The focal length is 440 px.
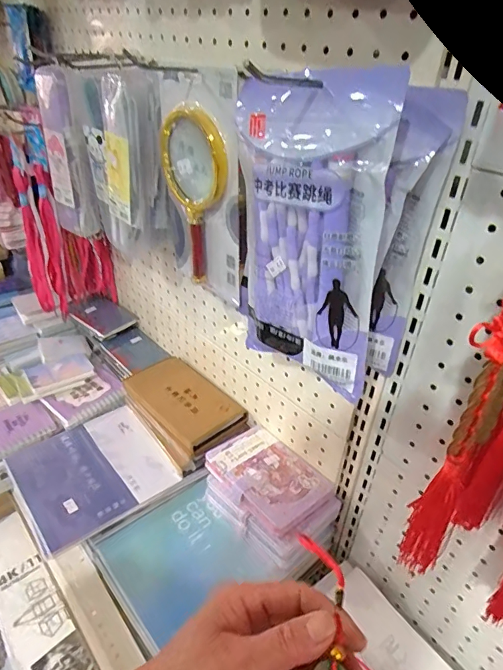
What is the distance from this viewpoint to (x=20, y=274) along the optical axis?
0.98m

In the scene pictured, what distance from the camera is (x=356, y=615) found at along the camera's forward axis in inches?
19.73

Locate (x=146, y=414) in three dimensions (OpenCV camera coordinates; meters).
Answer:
(-0.157, 0.119, 0.661)

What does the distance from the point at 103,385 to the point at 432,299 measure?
0.56 meters

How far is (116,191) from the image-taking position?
0.53 m

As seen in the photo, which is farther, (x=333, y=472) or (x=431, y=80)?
(x=333, y=472)

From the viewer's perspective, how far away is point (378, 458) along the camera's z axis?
0.49 metres

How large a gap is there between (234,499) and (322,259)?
33.7 centimetres

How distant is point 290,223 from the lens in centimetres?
35.2

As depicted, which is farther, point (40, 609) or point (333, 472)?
point (40, 609)

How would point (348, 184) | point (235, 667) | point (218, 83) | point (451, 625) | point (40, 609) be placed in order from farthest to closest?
point (40, 609)
point (451, 625)
point (218, 83)
point (348, 184)
point (235, 667)

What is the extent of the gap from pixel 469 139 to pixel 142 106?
32.8 cm

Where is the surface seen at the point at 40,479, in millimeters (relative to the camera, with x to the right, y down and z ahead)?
(-291, 199, 609)

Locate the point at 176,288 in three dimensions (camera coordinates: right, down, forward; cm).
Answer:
(-11.7, -7.3, 69.5)

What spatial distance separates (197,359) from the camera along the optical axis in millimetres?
724

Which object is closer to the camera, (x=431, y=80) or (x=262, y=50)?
(x=431, y=80)

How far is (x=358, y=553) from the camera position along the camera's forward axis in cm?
56.8

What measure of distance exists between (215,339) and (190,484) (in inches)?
8.24

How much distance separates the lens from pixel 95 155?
0.57 m

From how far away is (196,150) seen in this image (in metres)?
0.41

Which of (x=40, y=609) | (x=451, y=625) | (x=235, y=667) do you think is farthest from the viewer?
(x=40, y=609)

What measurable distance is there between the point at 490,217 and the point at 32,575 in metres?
0.85

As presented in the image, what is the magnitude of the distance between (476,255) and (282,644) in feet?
0.96
